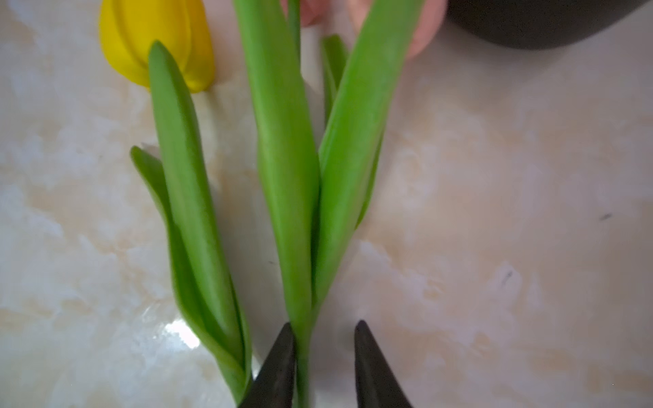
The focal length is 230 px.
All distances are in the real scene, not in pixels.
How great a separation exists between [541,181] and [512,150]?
0.056ft

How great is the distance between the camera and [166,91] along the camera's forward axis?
0.07 metres

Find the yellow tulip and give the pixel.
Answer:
(155,38)

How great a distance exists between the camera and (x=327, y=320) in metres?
0.10

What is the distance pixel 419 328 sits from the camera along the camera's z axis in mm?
95

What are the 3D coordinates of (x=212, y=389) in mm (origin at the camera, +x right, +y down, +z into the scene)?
(-48, 73, 97)

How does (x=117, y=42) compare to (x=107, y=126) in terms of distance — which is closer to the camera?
(x=117, y=42)

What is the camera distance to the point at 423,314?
9.5 centimetres

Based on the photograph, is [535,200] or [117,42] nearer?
[117,42]

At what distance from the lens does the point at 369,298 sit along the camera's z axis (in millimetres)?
96

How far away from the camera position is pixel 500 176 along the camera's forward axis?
0.314 ft

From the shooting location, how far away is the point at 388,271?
9.6cm

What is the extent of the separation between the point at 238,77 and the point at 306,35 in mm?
34

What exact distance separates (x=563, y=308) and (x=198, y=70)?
0.17 m

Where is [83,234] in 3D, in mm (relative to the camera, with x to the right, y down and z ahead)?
(-105, 12, 100)

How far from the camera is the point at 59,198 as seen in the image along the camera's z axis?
0.10 m

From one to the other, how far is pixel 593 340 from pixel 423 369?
0.07 meters
